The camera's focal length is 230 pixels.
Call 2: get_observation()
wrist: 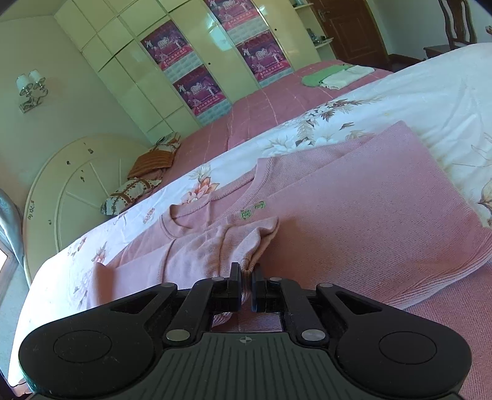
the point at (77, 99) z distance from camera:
58.7 inches.
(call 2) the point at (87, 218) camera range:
47.4 inches.
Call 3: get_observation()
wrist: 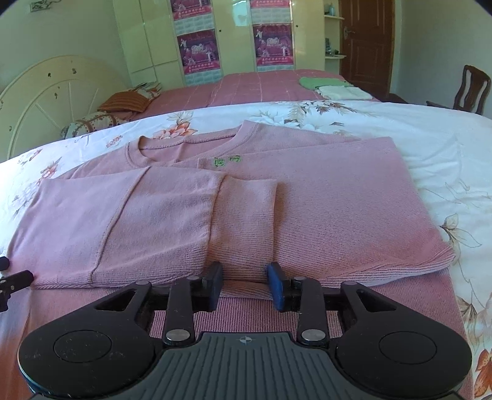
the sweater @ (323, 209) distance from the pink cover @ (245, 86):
53.9 inches.
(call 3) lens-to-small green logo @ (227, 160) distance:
9.9 inches.
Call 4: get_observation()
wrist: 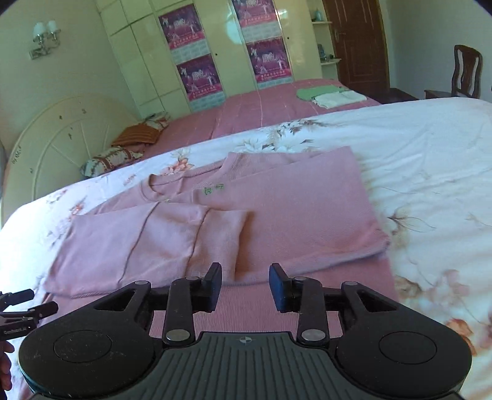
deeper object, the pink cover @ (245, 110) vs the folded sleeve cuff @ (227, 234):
The pink cover.
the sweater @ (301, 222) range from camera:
9.4 inches.
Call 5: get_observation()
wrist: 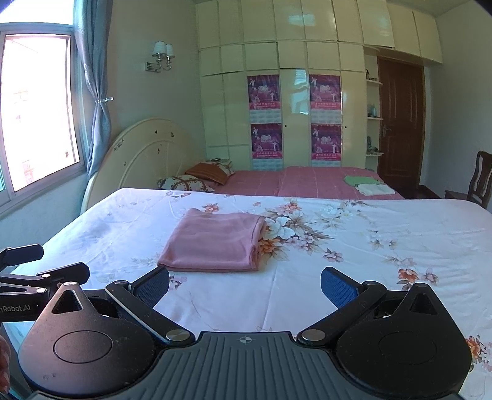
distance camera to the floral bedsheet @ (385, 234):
22.8 inches.
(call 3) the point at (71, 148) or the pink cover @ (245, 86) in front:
The point at (71, 148).
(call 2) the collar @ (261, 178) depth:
11.5 inches.
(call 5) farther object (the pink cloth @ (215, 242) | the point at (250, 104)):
The point at (250, 104).
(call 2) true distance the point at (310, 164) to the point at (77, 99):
85.0 inches.
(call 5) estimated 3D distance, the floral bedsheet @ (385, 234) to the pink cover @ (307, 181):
50.5 inches.
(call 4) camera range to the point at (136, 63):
76.0 inches.
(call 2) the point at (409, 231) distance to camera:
5.5 inches.
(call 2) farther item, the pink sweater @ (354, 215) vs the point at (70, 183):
The point at (70, 183).
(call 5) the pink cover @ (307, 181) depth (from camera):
72.2 inches.
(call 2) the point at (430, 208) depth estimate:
5.5 inches.
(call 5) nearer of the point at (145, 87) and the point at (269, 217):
The point at (269, 217).
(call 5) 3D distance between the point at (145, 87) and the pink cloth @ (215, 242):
64.4 inches.
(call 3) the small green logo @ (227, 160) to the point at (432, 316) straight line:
9.5 inches.
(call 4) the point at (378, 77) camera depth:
95.6 inches.
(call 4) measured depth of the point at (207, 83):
84.7 inches.
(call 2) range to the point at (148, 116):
87.0 inches.
